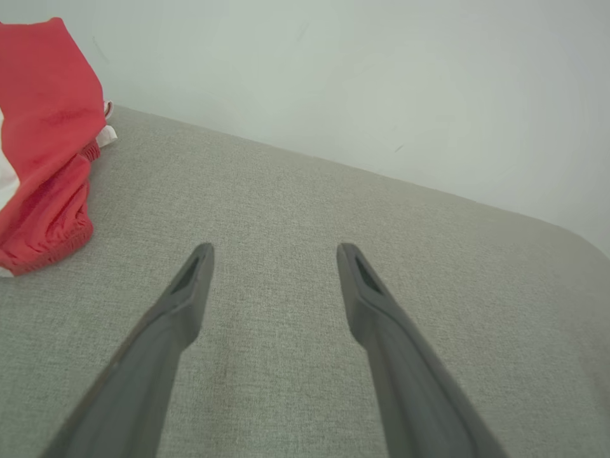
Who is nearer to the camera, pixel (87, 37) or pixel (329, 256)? pixel (329, 256)
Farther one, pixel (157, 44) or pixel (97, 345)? pixel (157, 44)
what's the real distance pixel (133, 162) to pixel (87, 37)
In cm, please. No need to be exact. 34
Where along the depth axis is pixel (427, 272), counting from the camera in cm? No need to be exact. 31
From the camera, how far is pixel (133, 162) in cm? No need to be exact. 28
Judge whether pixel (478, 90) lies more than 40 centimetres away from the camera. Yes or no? yes
